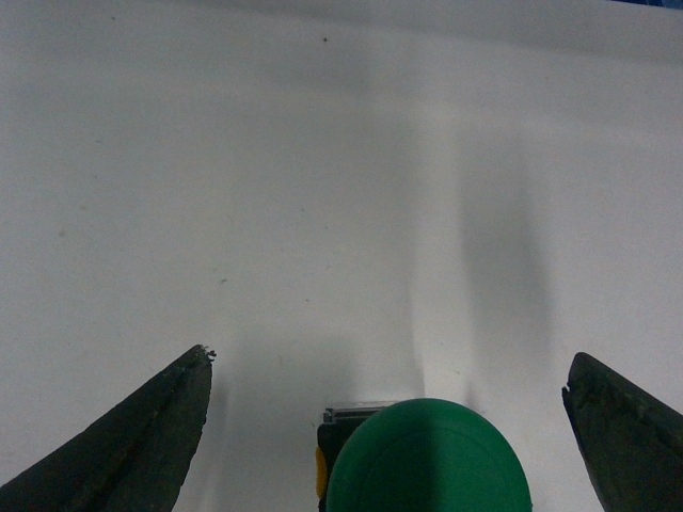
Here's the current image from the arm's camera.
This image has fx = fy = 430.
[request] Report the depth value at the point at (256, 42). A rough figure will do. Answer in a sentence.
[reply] That's 0.19 meters.
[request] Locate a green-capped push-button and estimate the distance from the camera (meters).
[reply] (427, 460), 0.08 meters
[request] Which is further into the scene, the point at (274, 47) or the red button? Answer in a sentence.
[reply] I can't tell, because I don't see any red button.
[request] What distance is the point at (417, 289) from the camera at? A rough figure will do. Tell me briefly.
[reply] Somewhere near 0.17 meters.
